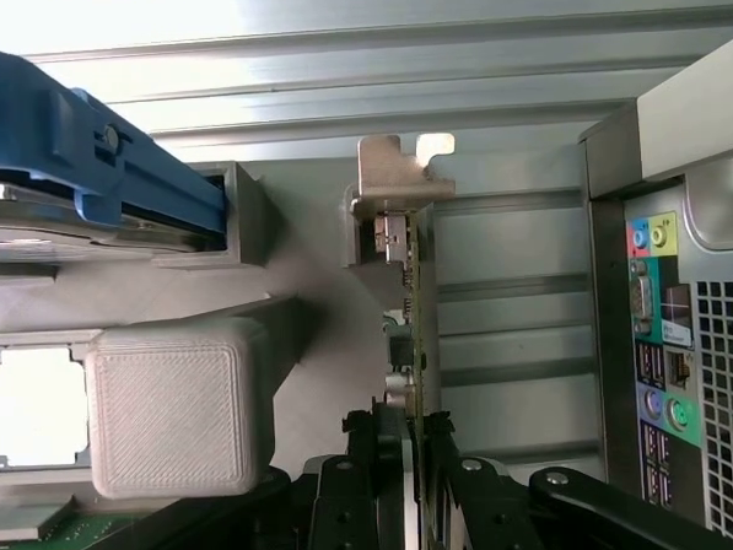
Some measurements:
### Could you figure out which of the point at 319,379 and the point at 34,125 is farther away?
the point at 319,379

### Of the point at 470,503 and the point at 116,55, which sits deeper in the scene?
the point at 116,55

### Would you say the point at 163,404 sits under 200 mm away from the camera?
yes

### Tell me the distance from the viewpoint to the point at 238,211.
180 mm

